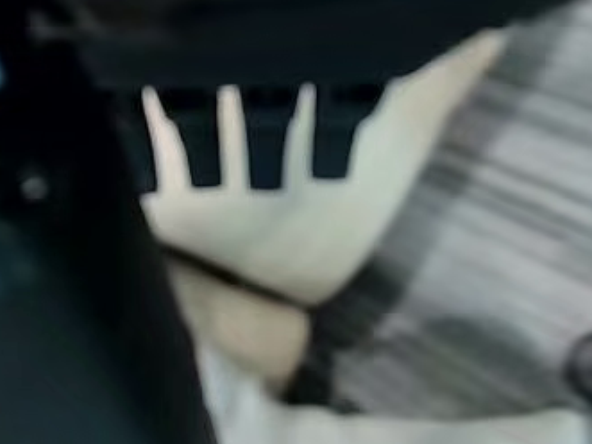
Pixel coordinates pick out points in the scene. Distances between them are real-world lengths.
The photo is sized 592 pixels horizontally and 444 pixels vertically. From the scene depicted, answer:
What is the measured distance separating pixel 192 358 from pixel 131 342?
0.048ft

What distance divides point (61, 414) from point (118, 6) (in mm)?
48

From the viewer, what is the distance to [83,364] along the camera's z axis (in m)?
0.062

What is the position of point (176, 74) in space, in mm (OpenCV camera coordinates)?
(-16, -20, 72)

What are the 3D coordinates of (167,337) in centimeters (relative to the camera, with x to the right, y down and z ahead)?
(-1.7, 1.5, 7.2)

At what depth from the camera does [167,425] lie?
0.239ft

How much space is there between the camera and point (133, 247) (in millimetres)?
65

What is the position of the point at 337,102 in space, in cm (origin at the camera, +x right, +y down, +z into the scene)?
(0.9, -2.7, 12.0)

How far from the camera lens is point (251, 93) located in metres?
0.112

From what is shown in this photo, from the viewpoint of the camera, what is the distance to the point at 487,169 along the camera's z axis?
2.210ft

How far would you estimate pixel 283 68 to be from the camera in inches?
2.89

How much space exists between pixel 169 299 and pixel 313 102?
0.068m

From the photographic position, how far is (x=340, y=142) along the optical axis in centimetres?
13.5

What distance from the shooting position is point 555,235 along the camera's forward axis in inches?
25.13

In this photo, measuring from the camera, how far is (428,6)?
0.199ft
